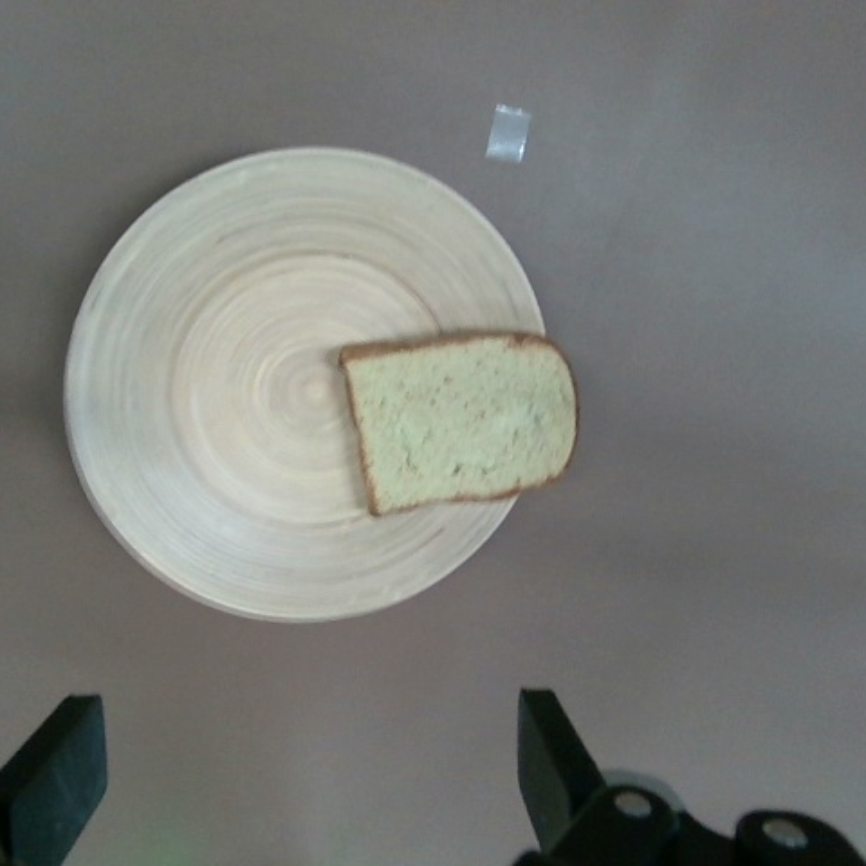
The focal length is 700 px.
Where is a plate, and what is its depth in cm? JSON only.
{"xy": [215, 441], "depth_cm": 46.2}
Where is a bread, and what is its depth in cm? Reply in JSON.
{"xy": [464, 415], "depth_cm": 44.8}
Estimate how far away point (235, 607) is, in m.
0.476
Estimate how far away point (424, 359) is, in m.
0.439
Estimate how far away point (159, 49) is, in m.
0.392
